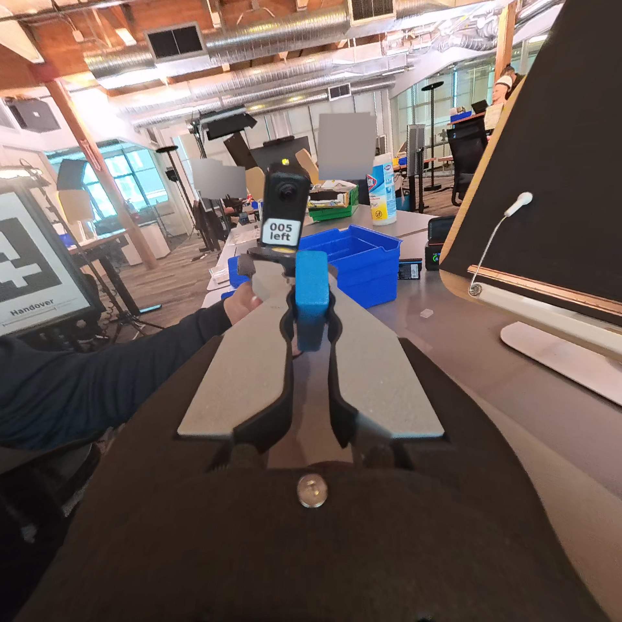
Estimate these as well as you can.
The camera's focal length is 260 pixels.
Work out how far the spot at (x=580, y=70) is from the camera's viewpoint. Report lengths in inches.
Roughly 8 in
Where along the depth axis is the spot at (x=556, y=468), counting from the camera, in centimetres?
Roughly 19 cm
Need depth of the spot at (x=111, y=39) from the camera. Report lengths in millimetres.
Roughly 3511 mm
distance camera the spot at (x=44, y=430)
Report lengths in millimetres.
Roughly 315 mm
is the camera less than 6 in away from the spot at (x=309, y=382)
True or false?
False
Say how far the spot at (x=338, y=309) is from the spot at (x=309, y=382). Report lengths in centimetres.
Roughly 23 cm
